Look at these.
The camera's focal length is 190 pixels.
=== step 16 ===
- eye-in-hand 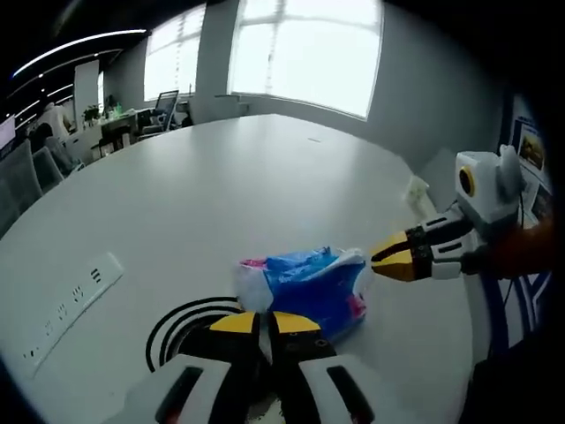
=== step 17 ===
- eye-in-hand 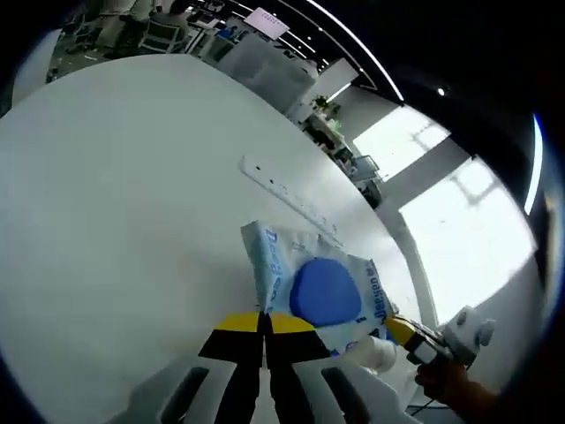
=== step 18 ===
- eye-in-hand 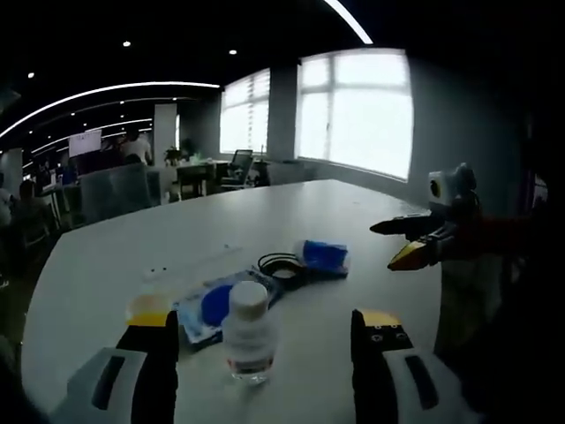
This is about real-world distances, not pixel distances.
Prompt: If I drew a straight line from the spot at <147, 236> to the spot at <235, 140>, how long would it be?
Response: 155.8 in

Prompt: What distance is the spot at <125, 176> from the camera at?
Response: 33.0 in

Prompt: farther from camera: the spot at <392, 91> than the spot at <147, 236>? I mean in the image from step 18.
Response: yep

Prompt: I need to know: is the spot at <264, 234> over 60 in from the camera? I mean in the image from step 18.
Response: nope

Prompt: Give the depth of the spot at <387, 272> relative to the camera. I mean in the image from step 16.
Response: 6.4 in

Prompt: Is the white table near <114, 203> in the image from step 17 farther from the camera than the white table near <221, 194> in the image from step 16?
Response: nope

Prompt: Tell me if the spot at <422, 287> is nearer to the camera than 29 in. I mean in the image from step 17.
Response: nope

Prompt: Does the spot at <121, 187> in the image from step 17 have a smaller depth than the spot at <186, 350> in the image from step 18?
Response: yep

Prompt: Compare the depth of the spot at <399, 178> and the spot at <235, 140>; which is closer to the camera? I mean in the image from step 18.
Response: the spot at <399, 178>

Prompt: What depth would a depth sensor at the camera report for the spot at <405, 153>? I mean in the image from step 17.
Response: 92.4 in

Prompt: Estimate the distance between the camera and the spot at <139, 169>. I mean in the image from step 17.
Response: 6.4 in

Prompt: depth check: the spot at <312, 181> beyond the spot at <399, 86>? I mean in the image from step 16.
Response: nope

